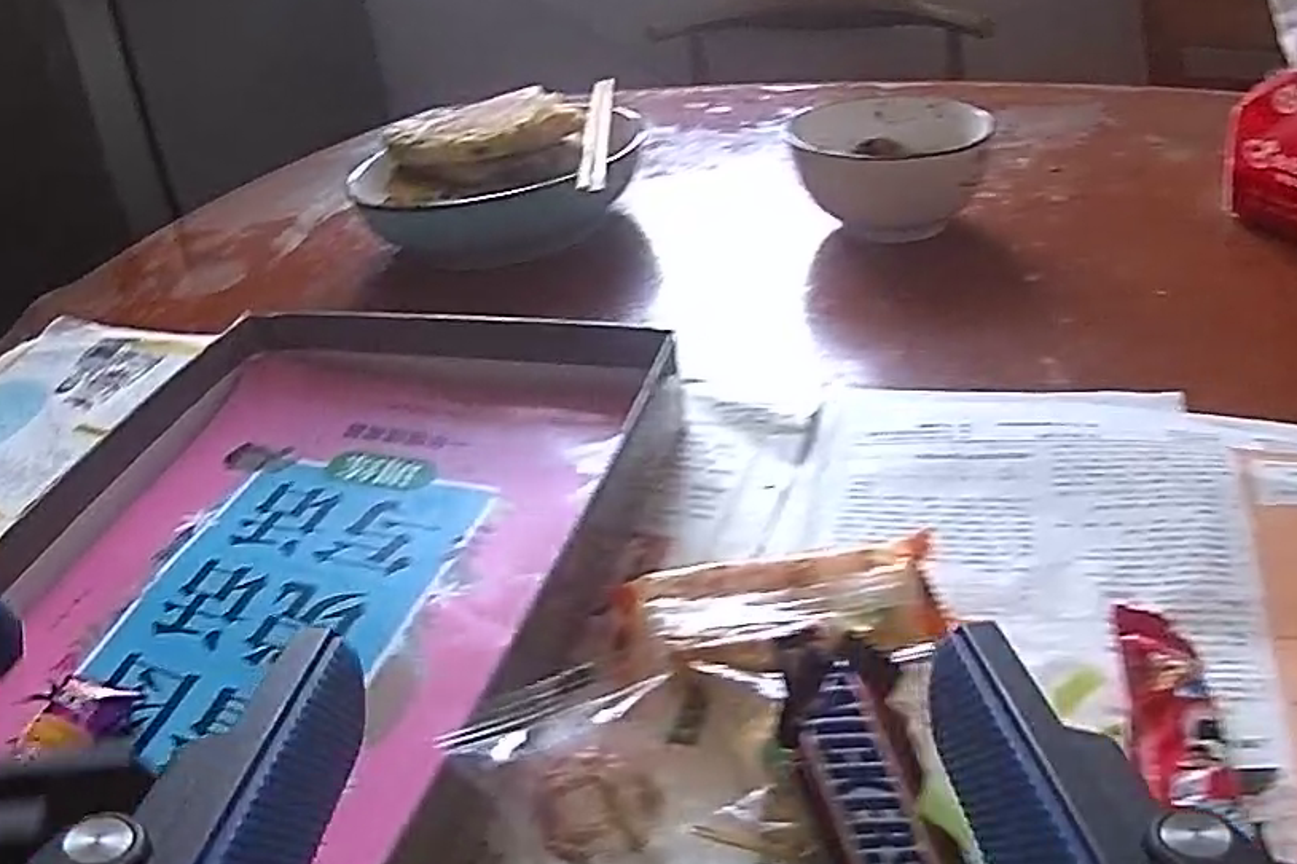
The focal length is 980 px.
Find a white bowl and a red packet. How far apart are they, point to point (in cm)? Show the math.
White bowl: at (889, 163), depth ≈ 46.3 cm
Red packet: at (1168, 697), depth ≈ 21.2 cm
Offset across the image ≈ 18.7 cm
Depth offset = 46.3 - 21.2 = 25.1 cm
Total distance = sqrt(offset across the image^2 + depth offset^2) = sqrt(18.7^2 + 25.1^2) = 31.3 cm
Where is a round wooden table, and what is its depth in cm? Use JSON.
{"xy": [1112, 290], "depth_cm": 43.9}
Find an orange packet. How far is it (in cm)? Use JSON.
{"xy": [794, 585], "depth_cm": 27.4}
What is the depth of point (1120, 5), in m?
1.195
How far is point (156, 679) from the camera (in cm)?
28.7
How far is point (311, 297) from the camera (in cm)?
56.0
